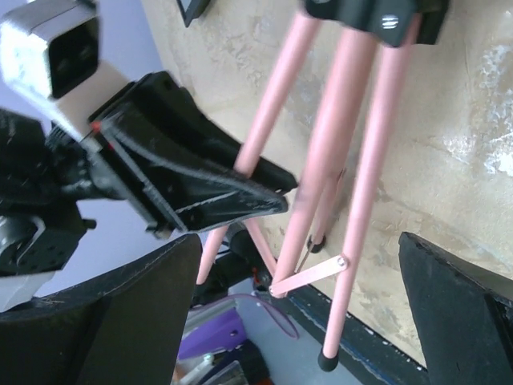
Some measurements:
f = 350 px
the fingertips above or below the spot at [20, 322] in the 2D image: above
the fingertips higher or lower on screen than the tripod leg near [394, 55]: lower
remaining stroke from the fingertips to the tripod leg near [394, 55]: 72 mm
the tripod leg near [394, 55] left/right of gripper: right
